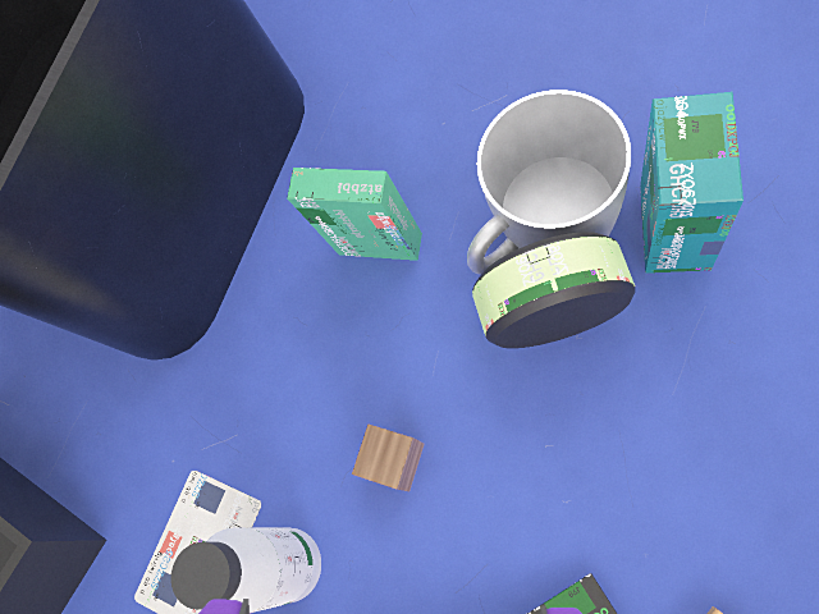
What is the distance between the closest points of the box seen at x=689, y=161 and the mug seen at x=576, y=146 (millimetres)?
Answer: 9
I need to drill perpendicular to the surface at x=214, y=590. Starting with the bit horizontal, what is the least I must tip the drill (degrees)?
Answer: 90
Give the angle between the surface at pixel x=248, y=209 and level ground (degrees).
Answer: 90
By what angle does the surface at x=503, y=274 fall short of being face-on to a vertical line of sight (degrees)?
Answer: 32
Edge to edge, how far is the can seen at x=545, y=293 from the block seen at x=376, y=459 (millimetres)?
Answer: 69
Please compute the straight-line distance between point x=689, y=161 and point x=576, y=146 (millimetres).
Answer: 113
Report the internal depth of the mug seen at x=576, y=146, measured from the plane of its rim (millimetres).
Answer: 68
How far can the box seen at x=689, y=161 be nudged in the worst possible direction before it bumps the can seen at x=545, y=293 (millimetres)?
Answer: 15
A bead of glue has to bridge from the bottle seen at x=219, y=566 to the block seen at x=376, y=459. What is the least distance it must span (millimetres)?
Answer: 49
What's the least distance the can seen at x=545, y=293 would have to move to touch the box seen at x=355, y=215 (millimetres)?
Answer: 56
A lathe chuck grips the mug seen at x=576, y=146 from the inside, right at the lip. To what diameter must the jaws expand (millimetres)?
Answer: 78
